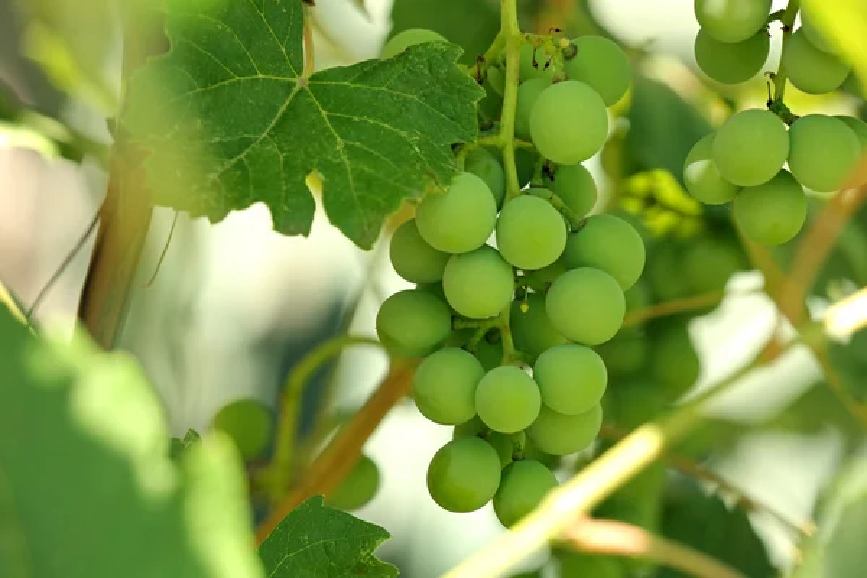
[request] What's the camera depth reading for the brown branch at pixel column 344, row 445 in meters? Return JSON.
[reply] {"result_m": 0.427}
[request] Depth to the green grape at pixel column 570, row 123, please. I need it in meters. Return JSON.
[reply] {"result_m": 0.336}
[request] Looking at this photo, is the spot at pixel column 185, row 101 farther from the camera than the green stem at pixel column 294, row 406? Return JSON.
[reply] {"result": false}
[request] What is the distance between the brown branch at pixel column 344, row 445 and the green grape at pixel column 570, row 123, measured point to point in meters? Return JSON.
[reply] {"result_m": 0.124}
[request] Tell me: the bunch of grapes at pixel column 515, row 286 or the spot at pixel column 866, row 348, which is nearer the camera? Return JSON.
[reply] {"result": "bunch of grapes at pixel column 515, row 286"}
[request] How much distance separates the camera from the spot at pixel column 155, row 75 in meters? Return JSON.
[reply] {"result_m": 0.347}
